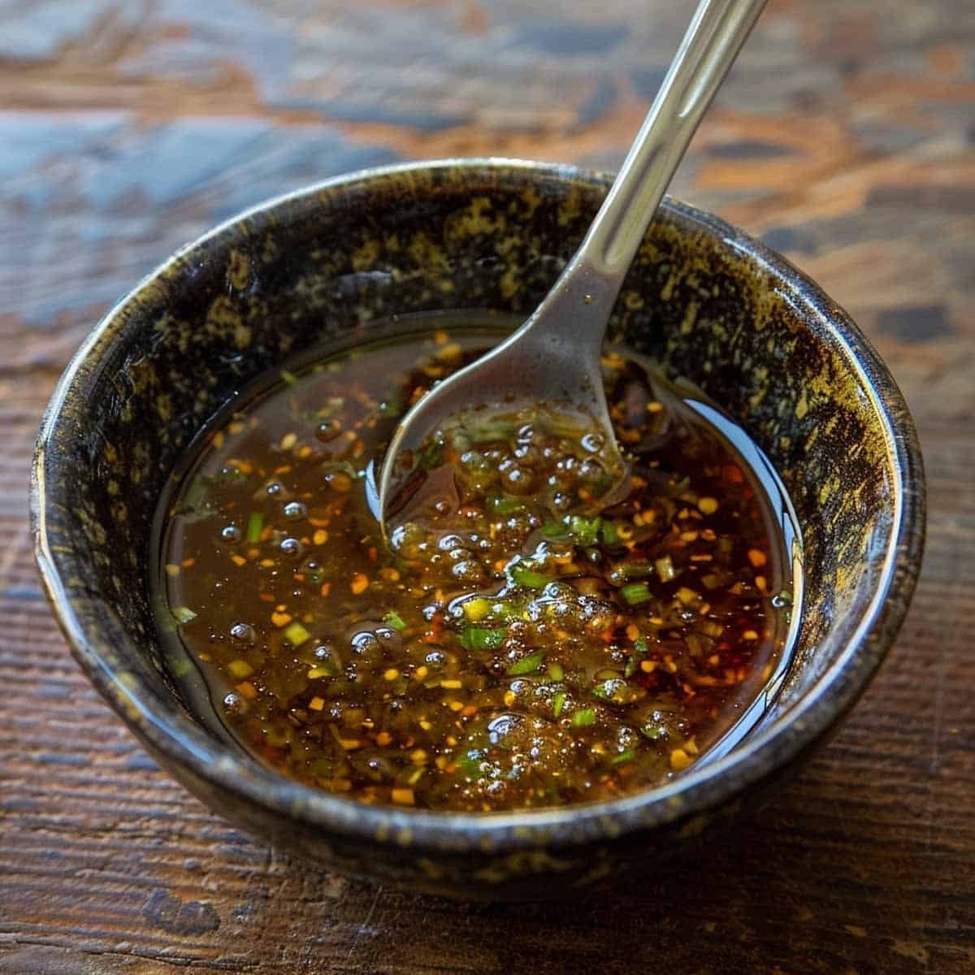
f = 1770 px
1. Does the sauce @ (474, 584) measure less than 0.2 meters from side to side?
Yes
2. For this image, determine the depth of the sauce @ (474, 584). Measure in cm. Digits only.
24.3
